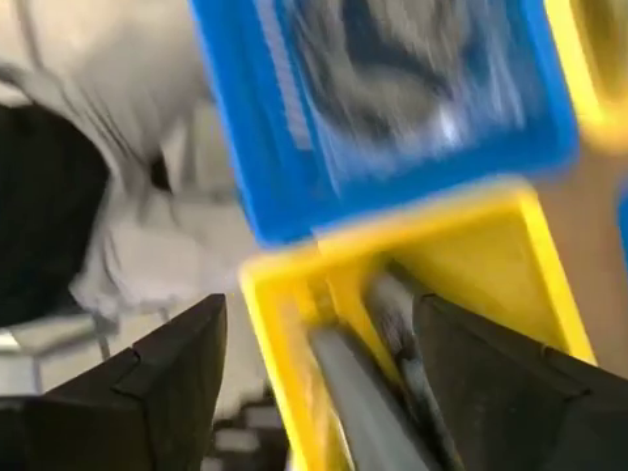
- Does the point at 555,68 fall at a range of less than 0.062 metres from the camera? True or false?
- false
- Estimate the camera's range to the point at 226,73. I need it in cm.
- approx. 17.7 centimetres
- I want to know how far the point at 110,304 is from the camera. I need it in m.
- approx. 0.654 metres
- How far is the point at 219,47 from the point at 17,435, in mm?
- approx. 174 millimetres
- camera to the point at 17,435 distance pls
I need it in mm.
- approx. 33 millimetres
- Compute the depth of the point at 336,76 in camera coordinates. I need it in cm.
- approx. 19.0 centimetres
